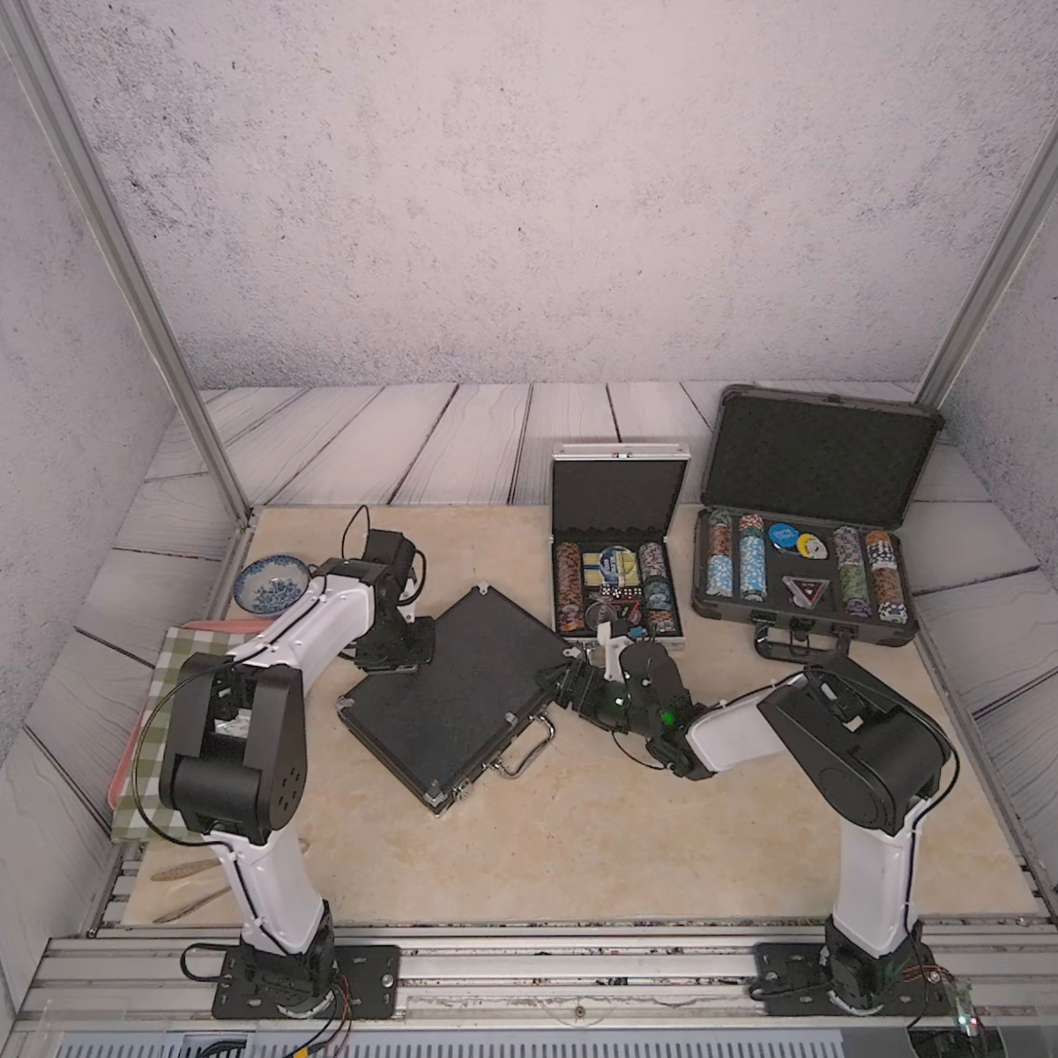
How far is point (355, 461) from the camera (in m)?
1.20
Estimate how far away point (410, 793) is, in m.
0.88
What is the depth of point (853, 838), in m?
0.57
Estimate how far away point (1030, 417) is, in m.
0.88
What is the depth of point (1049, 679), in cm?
86.4
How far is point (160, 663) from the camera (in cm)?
99.3
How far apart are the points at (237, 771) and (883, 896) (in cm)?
55.6
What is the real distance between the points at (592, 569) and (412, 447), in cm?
38.4
